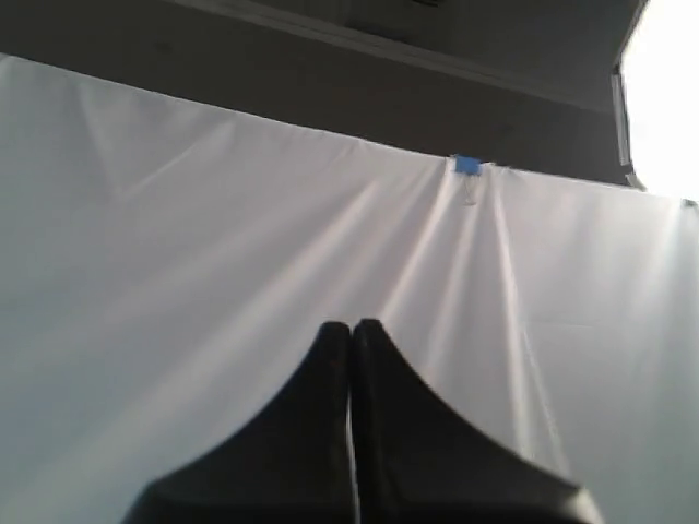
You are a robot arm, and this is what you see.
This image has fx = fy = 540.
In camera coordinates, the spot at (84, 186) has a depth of 65 cm.
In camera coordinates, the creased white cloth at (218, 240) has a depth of 67 cm.
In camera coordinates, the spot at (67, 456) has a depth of 56 cm.
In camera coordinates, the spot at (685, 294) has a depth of 81 cm.
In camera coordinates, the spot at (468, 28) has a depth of 285 cm.
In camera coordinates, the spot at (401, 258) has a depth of 72 cm.
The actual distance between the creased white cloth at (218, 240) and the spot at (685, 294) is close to 68 cm.
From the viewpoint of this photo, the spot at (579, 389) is 75 cm away.
